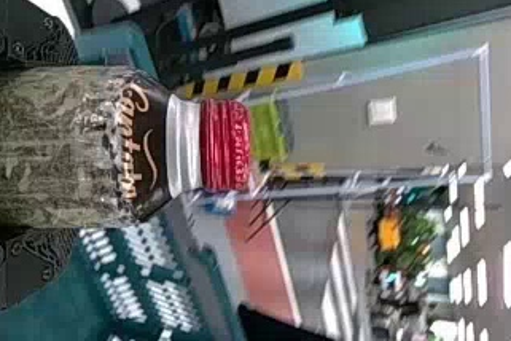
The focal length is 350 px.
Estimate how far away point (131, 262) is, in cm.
47.5
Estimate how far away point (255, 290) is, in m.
3.126
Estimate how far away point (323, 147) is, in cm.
209.0
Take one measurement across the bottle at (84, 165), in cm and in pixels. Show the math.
Physical size: about 6.4 cm
Opposite edges: (84, 67), (84, 227)
Size in the image = 227 - 67 = 160 px
